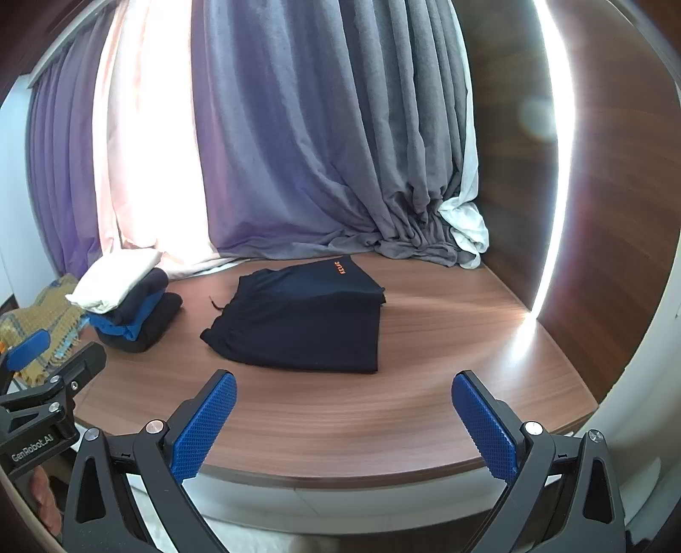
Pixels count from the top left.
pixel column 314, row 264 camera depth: 70.9 centimetres
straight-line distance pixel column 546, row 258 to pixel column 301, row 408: 50.6 centimetres
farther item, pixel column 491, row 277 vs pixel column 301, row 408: Pixel column 491, row 277
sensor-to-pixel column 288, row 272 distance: 67.0 centimetres
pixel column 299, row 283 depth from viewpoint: 62.5 centimetres
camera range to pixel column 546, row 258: 38.9 centimetres
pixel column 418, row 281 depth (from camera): 59.9 centimetres
